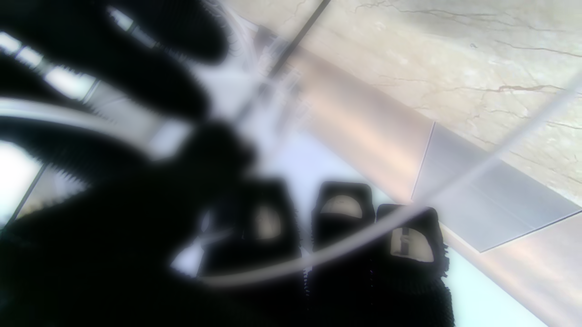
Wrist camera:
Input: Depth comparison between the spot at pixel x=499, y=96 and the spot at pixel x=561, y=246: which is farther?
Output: spot at pixel x=561, y=246
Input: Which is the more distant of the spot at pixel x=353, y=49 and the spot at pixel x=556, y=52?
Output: spot at pixel x=353, y=49
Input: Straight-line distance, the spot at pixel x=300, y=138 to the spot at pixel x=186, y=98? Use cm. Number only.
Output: 43.2
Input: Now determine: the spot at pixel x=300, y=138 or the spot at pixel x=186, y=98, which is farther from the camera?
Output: spot at pixel x=300, y=138
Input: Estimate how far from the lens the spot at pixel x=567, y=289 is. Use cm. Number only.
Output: 31.3
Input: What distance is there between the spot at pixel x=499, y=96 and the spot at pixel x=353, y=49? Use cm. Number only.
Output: 19.9
